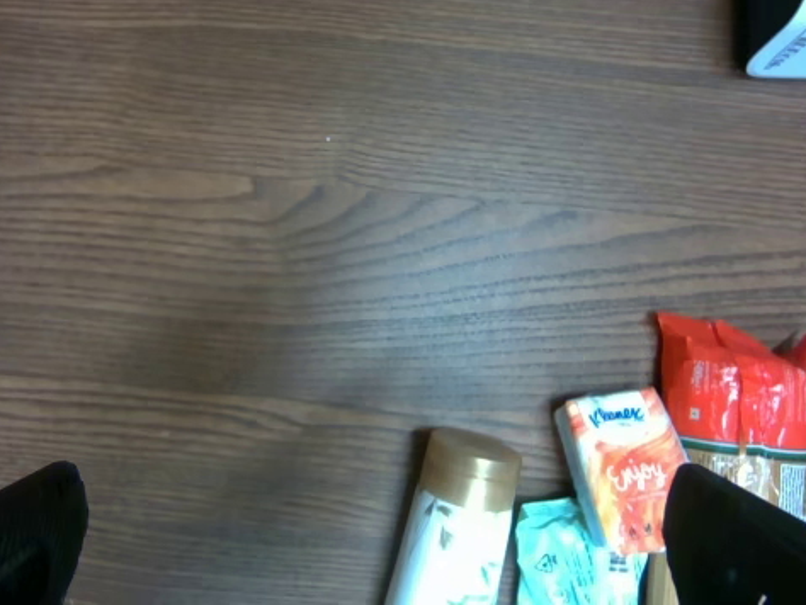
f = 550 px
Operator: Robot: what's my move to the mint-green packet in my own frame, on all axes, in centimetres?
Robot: To land the fingertips on the mint-green packet, translate the gripper 10.7 centimetres right, 17.6 centimetres down and 11.9 centimetres forward.
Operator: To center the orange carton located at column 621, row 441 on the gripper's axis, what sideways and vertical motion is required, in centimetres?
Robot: The in-plane displacement from the gripper axis to the orange carton located at column 621, row 441 amounts to 13.0 centimetres right and 11.5 centimetres down.
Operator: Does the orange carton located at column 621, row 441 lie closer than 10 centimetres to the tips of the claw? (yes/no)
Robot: No
